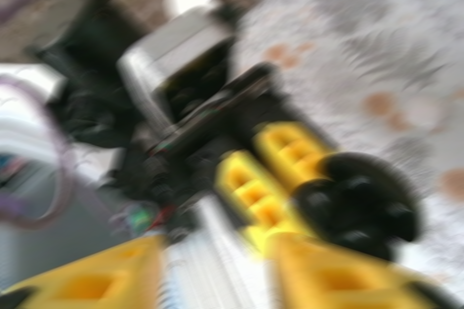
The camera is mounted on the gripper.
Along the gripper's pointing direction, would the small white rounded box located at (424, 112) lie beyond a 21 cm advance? yes
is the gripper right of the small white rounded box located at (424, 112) no
